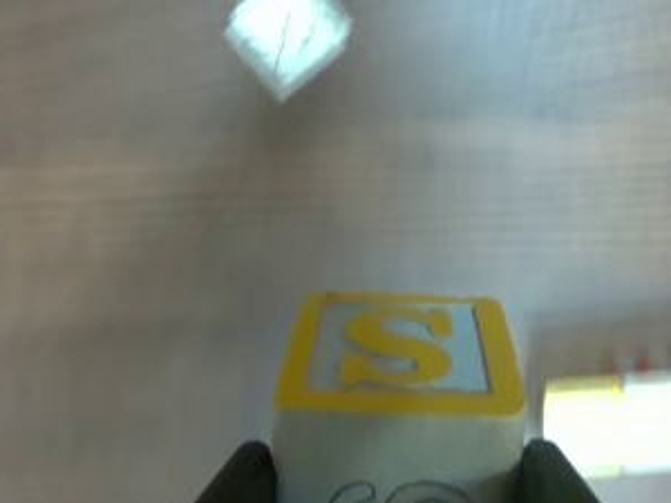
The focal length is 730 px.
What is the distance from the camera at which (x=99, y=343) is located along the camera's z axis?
31.1 cm

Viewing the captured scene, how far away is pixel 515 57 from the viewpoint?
267 mm

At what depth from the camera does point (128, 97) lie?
0.28 metres

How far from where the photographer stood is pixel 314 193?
287 millimetres

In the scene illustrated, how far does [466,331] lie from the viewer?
0.10 m

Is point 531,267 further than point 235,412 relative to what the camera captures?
No

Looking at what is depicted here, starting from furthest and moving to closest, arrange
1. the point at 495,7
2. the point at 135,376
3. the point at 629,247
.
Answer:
the point at 135,376
the point at 629,247
the point at 495,7

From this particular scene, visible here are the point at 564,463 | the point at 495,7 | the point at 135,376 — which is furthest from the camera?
the point at 135,376

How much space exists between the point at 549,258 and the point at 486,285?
0.03m

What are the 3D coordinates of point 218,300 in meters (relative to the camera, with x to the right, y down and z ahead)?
(-0.047, 0.020, 0.302)

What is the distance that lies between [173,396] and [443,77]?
0.571 ft

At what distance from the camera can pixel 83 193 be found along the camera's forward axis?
0.29 metres

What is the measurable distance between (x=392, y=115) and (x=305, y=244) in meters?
0.06

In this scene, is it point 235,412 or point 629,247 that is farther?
point 235,412

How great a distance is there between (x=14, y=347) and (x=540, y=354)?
22.0 centimetres

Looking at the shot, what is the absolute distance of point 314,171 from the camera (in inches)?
11.20

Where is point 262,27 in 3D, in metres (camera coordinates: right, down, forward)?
(-0.024, -0.075, 0.242)

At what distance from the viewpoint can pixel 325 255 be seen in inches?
11.57

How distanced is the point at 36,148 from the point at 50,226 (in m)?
0.03

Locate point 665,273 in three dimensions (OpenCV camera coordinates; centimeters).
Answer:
(13.4, 0.9, 28.6)

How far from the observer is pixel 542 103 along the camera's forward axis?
0.27 m

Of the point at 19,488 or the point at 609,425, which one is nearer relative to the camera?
the point at 609,425

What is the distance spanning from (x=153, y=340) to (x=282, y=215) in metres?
0.08
